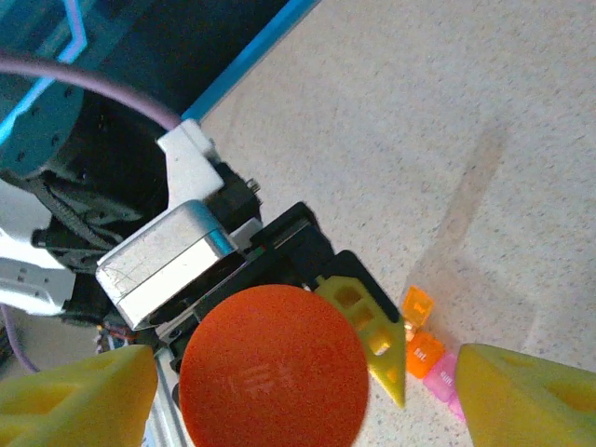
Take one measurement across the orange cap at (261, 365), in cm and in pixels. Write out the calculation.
True size ≈ 4.5 cm
Endpoints: (182, 365), (366, 365)
Size in pixels = 366 − 182 = 184 px
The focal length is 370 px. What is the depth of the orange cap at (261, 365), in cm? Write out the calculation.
Depth = focal length × true size / size in pixels = 370 × 4.5 / 184 = 9.0 cm
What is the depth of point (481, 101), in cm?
43.6
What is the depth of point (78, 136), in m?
0.163
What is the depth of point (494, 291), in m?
0.364
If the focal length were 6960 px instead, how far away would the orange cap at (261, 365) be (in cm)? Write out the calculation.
Depth = focal length × true size / size in pixels = 6960 × 4.5 / 184 = 170.2 cm
